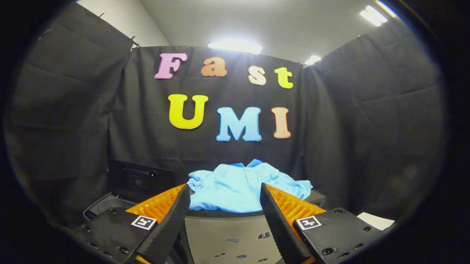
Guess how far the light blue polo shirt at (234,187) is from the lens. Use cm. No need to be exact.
Along the camera's viewing axis, the light blue polo shirt at (234,187) is 36 centimeters out.
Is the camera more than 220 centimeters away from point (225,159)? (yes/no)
No.
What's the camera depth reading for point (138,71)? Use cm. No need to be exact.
The estimated depth of point (138,71) from the camera is 99 centimeters.
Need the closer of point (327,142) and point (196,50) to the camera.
Of point (327,142) and point (196,50), the camera is closer to point (327,142).
